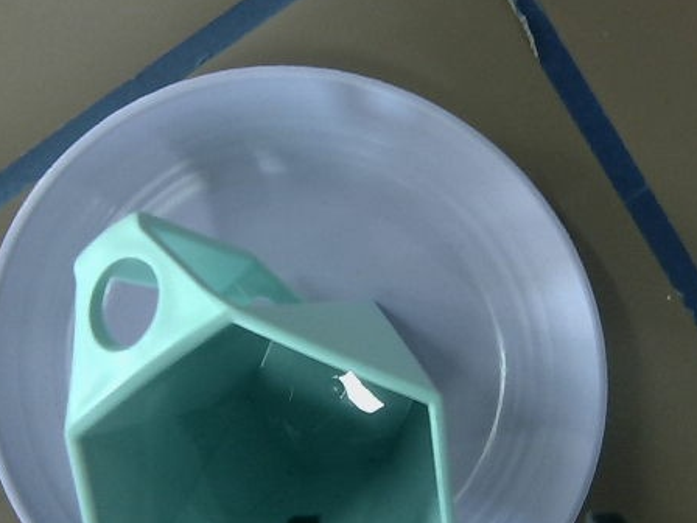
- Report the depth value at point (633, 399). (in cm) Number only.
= 25.3
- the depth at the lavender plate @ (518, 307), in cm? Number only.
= 24.5
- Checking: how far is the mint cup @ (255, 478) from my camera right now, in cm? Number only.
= 23.1
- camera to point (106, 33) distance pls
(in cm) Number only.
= 25.7
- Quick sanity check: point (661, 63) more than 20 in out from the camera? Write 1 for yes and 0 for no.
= 0
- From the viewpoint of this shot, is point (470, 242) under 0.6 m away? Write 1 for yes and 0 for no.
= 1
